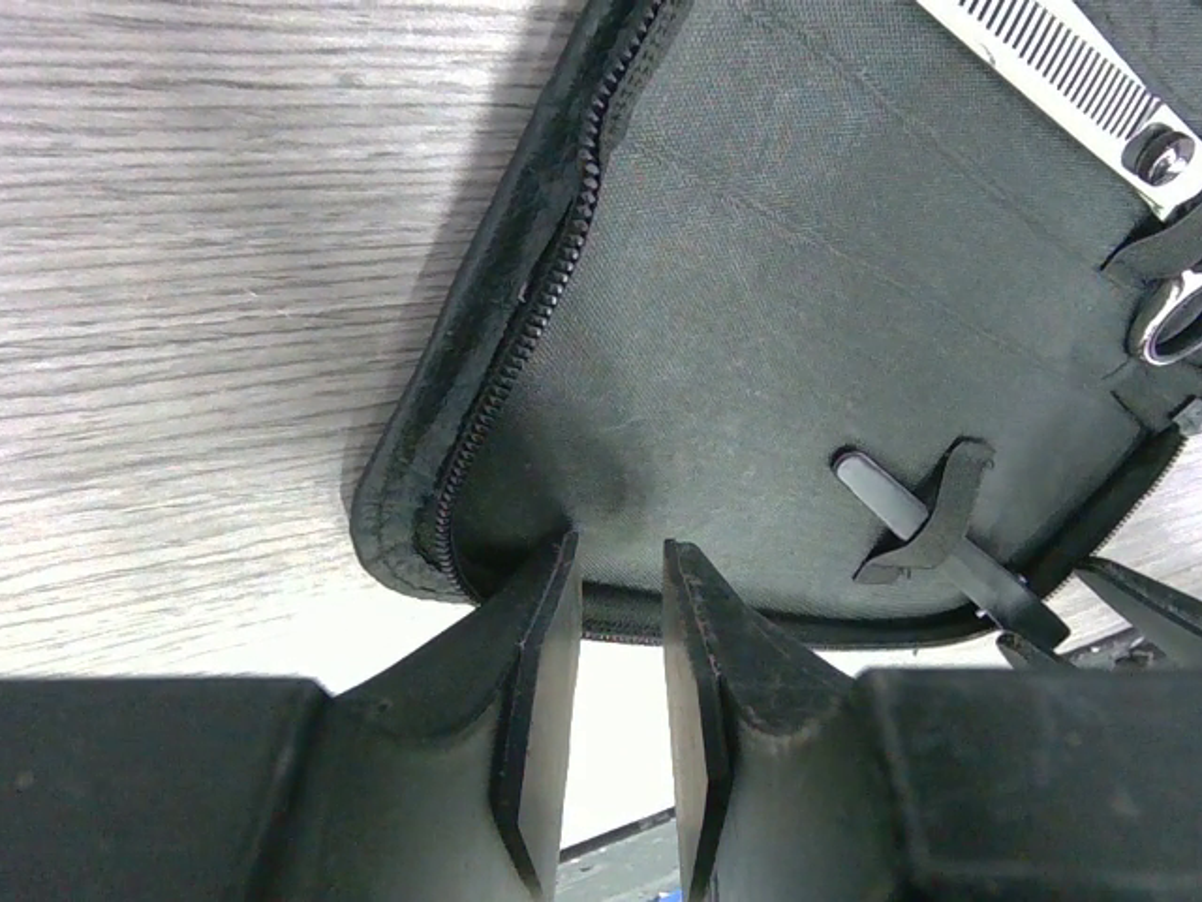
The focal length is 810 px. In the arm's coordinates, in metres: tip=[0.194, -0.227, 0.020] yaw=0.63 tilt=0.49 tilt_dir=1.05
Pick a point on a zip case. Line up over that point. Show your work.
Zip case: at (904, 248)
Spot straight below the gripper: (599, 531)
Error right in the image ≈ 0.056 m
Error up in the image ≈ 0.048 m
Image right, in the arm's axes = (cos(yaw), sin(yaw)) = (cos(0.63), sin(0.63)) = (0.808, 0.589)
Image up, in the arm's axes = (-sin(yaw), cos(yaw)) = (-0.589, 0.808)
Move = error right × image right + error up × image up = 0.056 × (0.808, 0.589) + 0.048 × (-0.589, 0.808) = (0.017, 0.072) m
New position = tip + move = (0.194, -0.227) + (0.017, 0.072) = (0.211, -0.155) m
Distance to move = √(0.017² + 0.072²) = 0.074 m
Lined up before moving (within 0.02 m)? 0.074 ≥ 0.02, so no
